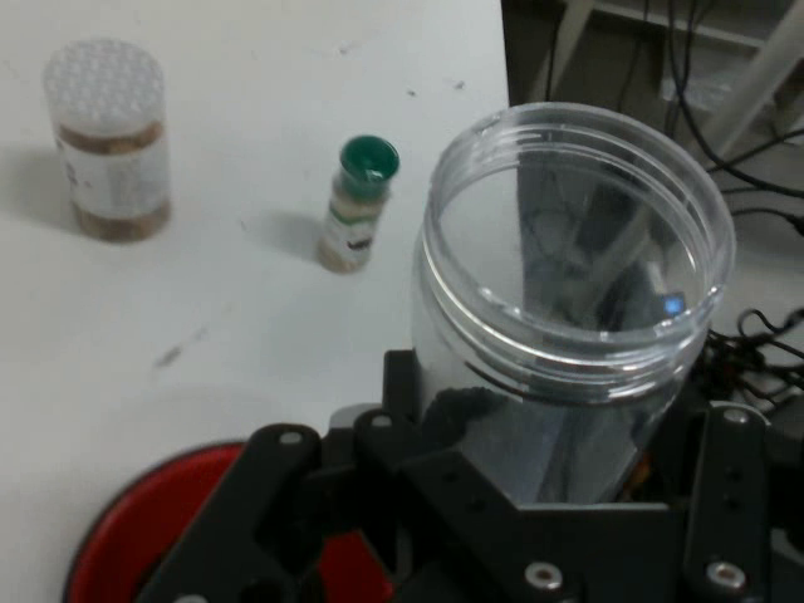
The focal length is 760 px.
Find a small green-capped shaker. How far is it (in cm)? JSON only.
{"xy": [357, 201], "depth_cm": 47.2}
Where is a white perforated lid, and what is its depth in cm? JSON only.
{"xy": [104, 83], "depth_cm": 42.6}
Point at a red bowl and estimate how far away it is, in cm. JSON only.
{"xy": [140, 526], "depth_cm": 38.0}
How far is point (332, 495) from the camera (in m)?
0.137
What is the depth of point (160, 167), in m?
0.472
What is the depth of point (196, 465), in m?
0.386
